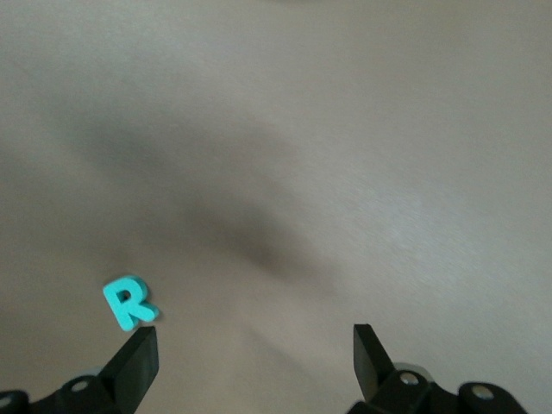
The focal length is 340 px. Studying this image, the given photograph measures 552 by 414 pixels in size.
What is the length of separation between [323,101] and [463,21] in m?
0.101

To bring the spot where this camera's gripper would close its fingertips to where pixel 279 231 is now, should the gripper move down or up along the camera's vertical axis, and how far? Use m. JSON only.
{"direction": "up", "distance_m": 0.044}

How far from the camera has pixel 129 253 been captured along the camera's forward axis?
227 millimetres

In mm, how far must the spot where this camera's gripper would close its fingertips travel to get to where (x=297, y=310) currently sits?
69

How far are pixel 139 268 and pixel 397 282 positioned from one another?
0.176m

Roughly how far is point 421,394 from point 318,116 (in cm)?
16.6

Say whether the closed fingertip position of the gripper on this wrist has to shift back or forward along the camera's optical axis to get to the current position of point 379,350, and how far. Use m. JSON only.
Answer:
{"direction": "back", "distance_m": 0.040}

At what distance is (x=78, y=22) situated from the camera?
8.46 inches

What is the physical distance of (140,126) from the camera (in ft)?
0.720

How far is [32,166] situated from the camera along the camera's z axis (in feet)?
0.734

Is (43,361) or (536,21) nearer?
(536,21)

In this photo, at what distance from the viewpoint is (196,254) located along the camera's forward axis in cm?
22.6

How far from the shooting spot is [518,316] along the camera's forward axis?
22.4 centimetres

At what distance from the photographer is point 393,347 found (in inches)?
8.99

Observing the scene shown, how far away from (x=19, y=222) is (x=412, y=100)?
0.276 meters

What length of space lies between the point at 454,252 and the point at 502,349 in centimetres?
7.7

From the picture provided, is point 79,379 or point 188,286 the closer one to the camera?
point 79,379

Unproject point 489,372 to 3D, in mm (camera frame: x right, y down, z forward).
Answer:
(146, 113, 228)

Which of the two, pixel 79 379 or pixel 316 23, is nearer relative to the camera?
pixel 79 379

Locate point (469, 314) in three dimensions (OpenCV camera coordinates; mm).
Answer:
(130, 72, 225)

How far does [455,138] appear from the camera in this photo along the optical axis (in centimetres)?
21.5

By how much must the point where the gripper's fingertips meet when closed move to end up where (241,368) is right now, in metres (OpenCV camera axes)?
(-0.015, 0.052, 0.068)

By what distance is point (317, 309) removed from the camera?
8.94 inches

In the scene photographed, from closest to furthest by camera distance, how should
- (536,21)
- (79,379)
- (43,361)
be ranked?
(79,379), (536,21), (43,361)

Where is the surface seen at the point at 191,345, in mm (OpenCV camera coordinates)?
(-60, 96, 232)

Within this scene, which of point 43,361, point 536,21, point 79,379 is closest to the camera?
point 79,379

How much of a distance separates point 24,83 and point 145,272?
14.8cm
